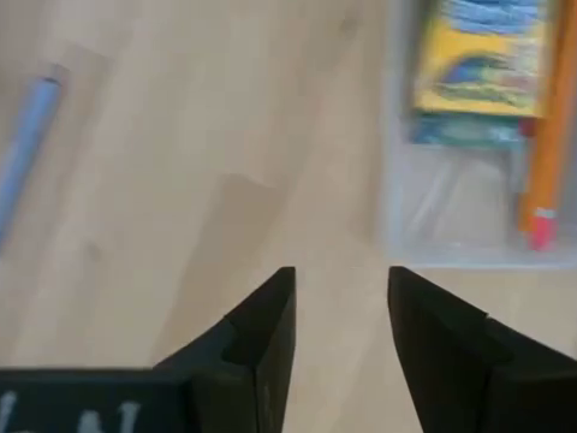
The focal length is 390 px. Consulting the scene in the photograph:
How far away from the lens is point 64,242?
0.910 ft

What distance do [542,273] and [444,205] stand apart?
8.8 centimetres

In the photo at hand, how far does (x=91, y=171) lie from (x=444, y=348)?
266 mm

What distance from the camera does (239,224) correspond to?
10.68 inches

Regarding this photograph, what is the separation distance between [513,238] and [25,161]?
13.47 inches

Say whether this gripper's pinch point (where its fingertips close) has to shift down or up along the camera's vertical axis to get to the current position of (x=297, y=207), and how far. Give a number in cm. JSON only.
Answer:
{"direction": "up", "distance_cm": 2.5}

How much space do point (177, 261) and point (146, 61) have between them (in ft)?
0.450

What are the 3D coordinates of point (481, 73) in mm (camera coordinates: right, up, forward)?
(114, 84, 222)

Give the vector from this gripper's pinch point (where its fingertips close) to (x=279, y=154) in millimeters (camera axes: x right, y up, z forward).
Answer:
(-22, 61, 158)

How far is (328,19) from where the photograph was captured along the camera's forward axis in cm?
25.9

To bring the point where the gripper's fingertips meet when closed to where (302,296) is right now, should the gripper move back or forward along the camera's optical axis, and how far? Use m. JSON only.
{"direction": "forward", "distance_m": 0.165}

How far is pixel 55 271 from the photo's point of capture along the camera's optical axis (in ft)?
0.916

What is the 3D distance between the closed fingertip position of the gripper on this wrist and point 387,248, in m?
0.169

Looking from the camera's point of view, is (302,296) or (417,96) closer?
(417,96)

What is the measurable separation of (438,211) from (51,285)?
0.907ft

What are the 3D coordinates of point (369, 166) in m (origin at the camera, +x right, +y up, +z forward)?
(0.056, 0.034, 0.265)

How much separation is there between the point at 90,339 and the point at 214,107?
0.610 ft

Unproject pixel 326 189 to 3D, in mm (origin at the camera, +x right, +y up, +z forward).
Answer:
(27, 19, 267)

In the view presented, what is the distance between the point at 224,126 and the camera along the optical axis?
0.267 metres

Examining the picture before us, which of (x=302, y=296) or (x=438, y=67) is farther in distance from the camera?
(x=302, y=296)

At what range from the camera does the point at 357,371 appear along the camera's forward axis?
276mm

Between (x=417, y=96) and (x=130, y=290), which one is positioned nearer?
(x=417, y=96)

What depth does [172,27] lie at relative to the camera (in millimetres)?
263

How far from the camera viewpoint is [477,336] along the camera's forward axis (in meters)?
0.064

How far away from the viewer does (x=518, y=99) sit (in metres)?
0.221
